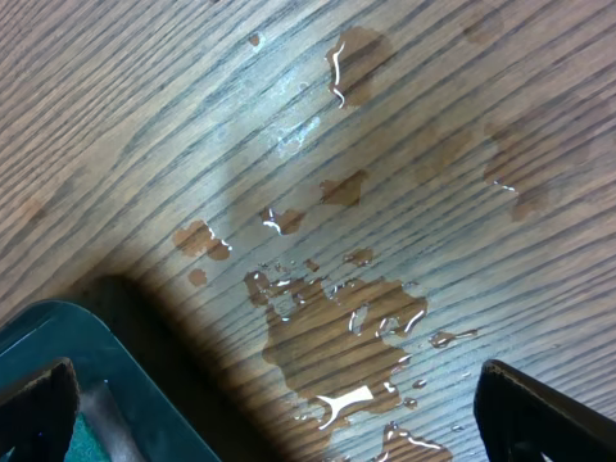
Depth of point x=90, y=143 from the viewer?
Estimated at 182mm.
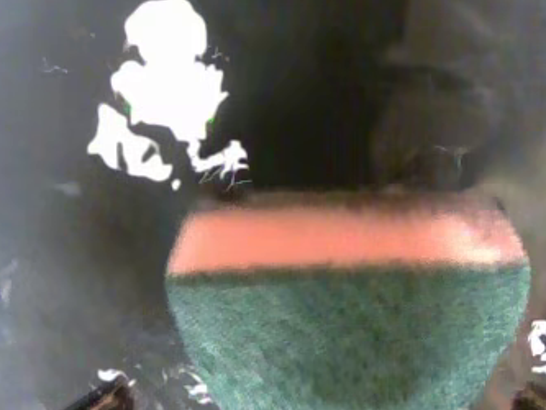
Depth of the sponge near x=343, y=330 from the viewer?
Estimated at 76mm.
